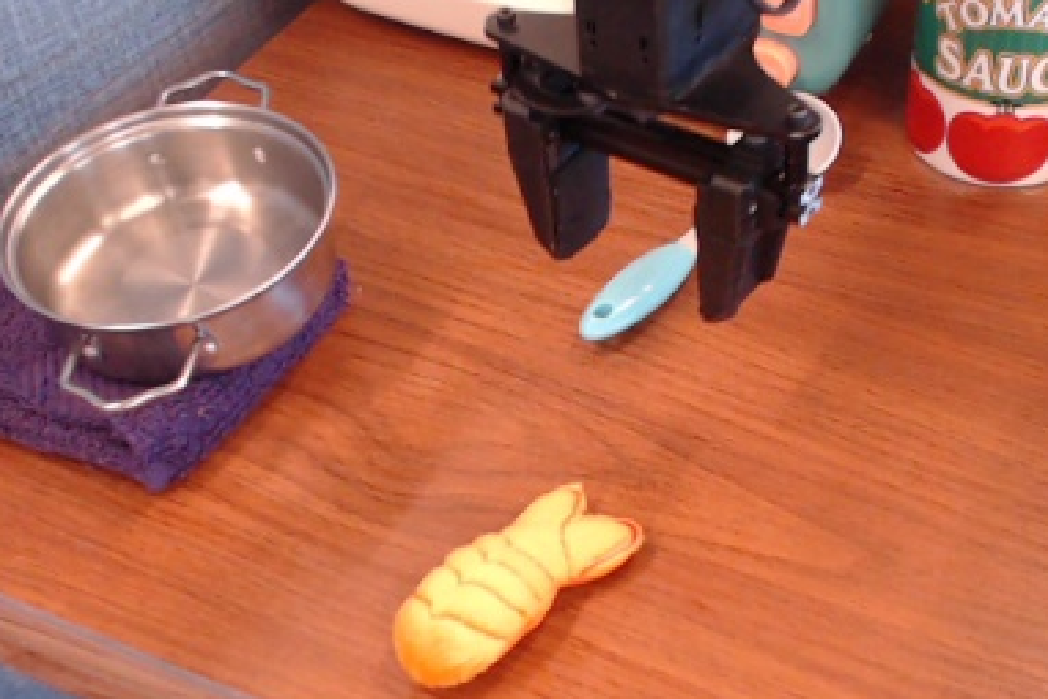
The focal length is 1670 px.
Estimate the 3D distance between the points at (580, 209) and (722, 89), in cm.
7.4
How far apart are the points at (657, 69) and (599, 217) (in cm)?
8.4
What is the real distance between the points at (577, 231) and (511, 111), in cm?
4.7
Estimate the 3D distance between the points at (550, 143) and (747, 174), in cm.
6.4
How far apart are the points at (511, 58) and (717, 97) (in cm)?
6.8
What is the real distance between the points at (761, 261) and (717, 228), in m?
0.034
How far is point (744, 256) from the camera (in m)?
0.437
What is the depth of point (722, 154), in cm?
43.5
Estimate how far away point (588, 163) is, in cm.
47.8
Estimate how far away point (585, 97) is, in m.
0.458
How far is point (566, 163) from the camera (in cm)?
47.3
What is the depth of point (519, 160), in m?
0.463
